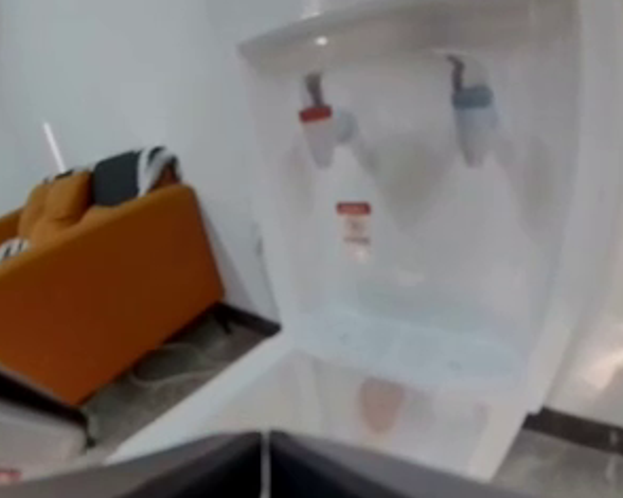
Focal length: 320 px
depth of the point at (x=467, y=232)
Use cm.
25.8 cm
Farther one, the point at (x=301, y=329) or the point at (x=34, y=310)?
the point at (x=34, y=310)
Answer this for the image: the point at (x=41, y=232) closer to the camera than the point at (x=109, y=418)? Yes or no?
no
